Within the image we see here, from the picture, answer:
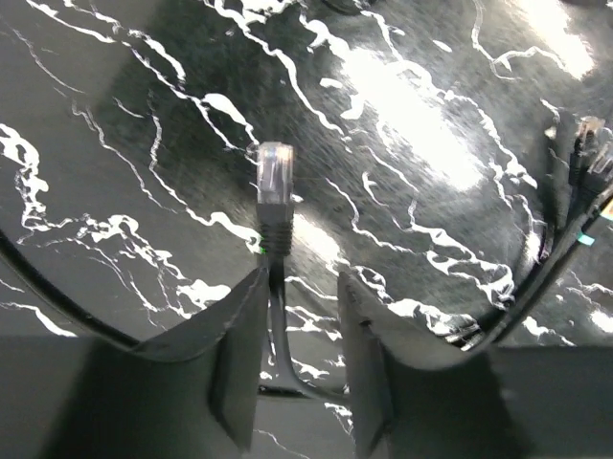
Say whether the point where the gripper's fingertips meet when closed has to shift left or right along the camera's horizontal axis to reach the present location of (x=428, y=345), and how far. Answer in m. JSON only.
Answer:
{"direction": "right", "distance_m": 0.027}

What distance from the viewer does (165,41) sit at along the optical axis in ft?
0.680

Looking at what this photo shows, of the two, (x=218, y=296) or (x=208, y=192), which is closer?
(x=208, y=192)

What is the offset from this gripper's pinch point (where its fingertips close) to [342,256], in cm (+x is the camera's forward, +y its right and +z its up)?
(11.5, 2.6, 0.2)

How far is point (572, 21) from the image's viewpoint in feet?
0.723

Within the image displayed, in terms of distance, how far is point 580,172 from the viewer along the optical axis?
10.06 inches

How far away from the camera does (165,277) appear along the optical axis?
10.19 inches

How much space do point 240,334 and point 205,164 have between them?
152 millimetres

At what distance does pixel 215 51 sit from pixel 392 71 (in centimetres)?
10.4

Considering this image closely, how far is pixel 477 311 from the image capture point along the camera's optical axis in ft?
0.955

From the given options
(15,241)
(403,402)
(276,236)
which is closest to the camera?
(403,402)

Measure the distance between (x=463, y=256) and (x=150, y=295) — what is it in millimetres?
226

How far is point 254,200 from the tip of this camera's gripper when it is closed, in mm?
108

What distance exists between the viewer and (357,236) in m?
0.260

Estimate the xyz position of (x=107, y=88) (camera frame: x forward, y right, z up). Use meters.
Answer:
(0.213, -0.116, 0.084)

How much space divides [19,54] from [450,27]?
0.244 m

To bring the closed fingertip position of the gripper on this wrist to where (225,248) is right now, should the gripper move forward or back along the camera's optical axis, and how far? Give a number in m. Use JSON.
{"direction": "forward", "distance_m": 0.105}

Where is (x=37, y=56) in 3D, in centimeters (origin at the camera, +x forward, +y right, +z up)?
(20.5, -15.0, 9.8)

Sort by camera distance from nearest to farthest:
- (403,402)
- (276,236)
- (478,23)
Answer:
1. (403,402)
2. (276,236)
3. (478,23)

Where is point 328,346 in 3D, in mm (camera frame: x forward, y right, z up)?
(291, 16, -89)

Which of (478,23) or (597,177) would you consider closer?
(478,23)

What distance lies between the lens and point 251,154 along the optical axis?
233 millimetres

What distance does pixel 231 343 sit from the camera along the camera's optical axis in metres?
0.094

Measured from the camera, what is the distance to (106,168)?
0.752ft

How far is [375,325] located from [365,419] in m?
0.027

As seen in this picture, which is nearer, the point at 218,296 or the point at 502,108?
the point at 502,108

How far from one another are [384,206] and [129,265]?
178mm
